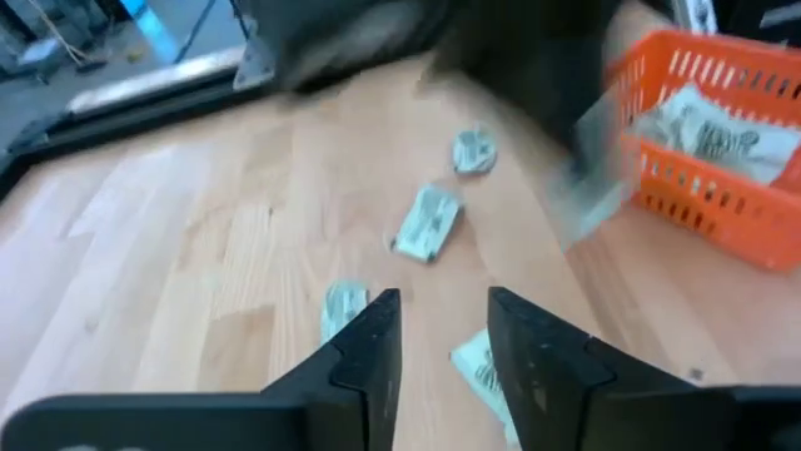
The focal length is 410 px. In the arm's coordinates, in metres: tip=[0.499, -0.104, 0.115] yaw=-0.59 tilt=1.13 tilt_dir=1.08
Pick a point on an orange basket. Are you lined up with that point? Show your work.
Orange basket: pixel (744, 213)
Spot straight below the gripper: (476, 437)
Gap right in the picture ≈ 0.143 m
Gap up in the picture ≈ 0.078 m
Picture right, in the arm's axes = (cos(yaw), sin(yaw)) = (cos(-0.59), sin(-0.59)) = (0.831, -0.556)
Picture up, in the arm's axes = (-sin(yaw), cos(yaw)) = (0.556, 0.831)
Move = gap right · picture right + gap up · picture up = 0.143 · (0.831, -0.556) + 0.078 · (0.556, 0.831) = (0.162, -0.015) m
Target = tip + move = (0.499, -0.104) + (0.162, -0.015) = (0.661, -0.119) m
Distance to move = √(0.162² + (-0.015)²) = 0.163 m
Lined up (within 0.02 m)? 0.163 ≥ 0.02, so no
